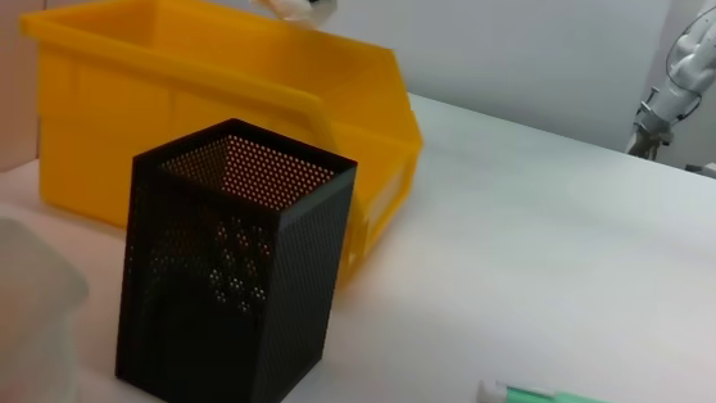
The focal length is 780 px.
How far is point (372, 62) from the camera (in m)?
0.54
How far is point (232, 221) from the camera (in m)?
0.31
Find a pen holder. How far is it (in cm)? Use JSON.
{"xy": [238, 218], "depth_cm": 31.1}
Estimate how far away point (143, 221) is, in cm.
32.9
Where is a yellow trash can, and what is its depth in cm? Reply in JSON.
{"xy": [141, 71], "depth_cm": 43.8}
